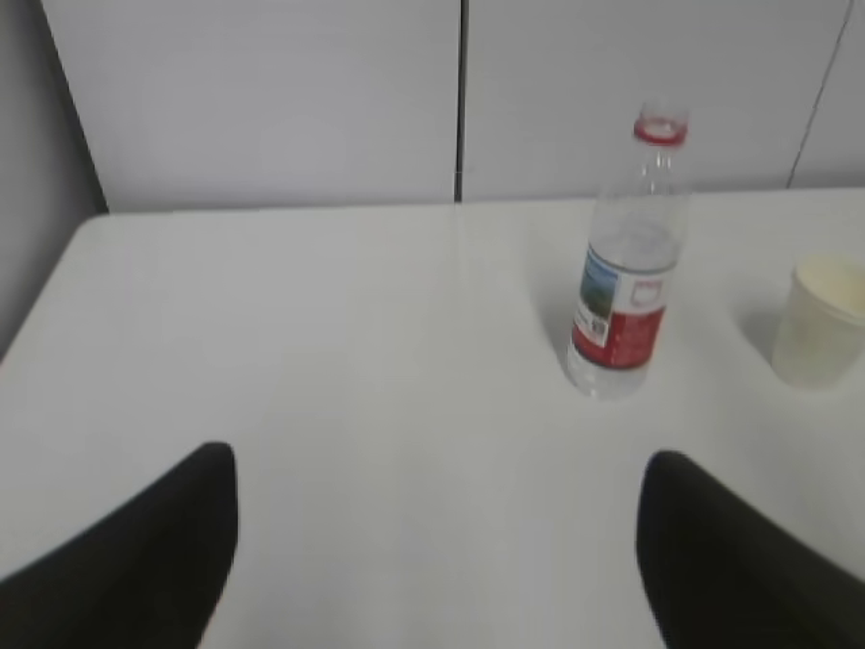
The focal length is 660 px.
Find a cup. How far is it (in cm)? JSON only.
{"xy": [819, 323], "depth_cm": 48.7}
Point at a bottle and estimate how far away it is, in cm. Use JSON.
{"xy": [625, 265], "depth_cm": 44.2}
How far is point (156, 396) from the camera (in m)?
0.503
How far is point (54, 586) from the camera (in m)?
0.075
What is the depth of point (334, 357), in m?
0.542
